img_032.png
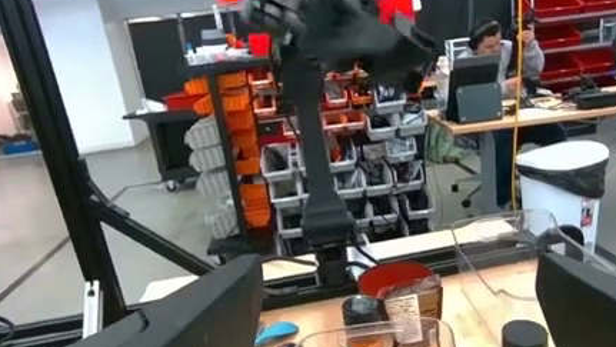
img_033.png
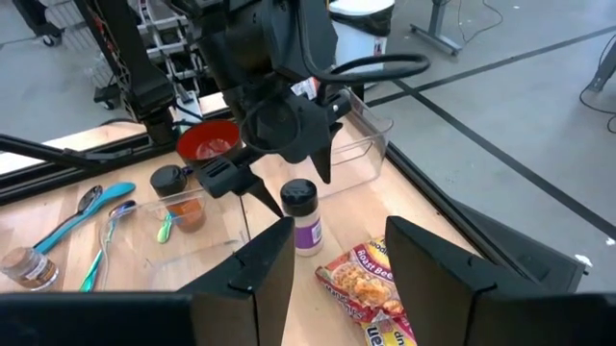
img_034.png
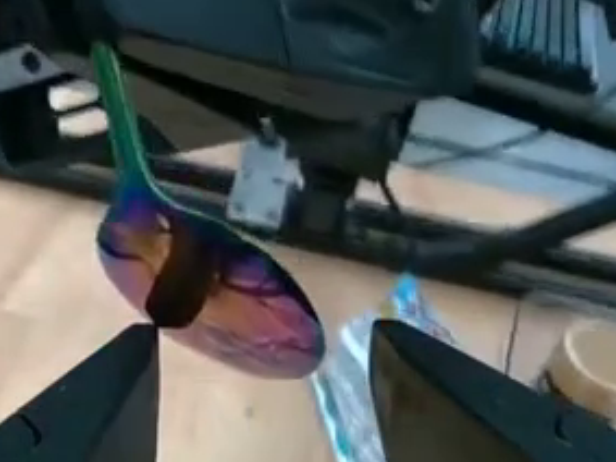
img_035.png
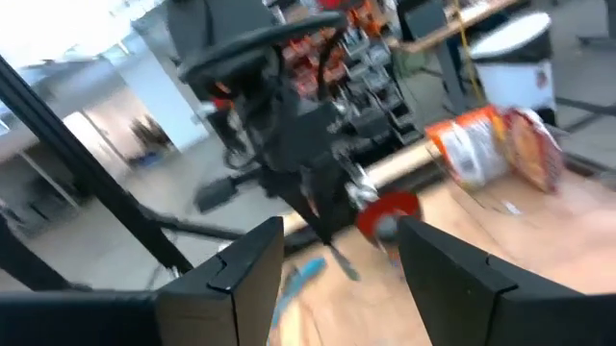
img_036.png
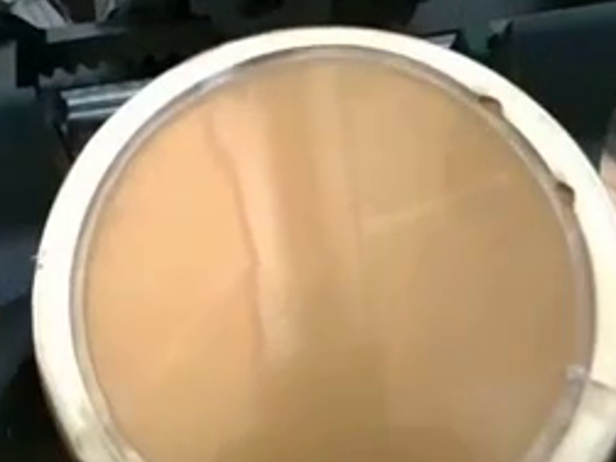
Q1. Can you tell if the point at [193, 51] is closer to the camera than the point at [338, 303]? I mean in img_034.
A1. Yep.

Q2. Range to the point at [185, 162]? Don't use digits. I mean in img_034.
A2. Two feet.

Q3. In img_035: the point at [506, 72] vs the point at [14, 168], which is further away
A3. The point at [14, 168].

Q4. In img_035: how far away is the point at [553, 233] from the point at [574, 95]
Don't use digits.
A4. Seven feet.

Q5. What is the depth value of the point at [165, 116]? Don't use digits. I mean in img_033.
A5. Two feet.

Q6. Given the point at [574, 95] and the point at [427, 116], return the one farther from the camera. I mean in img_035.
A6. The point at [427, 116].

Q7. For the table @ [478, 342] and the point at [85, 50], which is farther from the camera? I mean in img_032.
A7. The point at [85, 50].

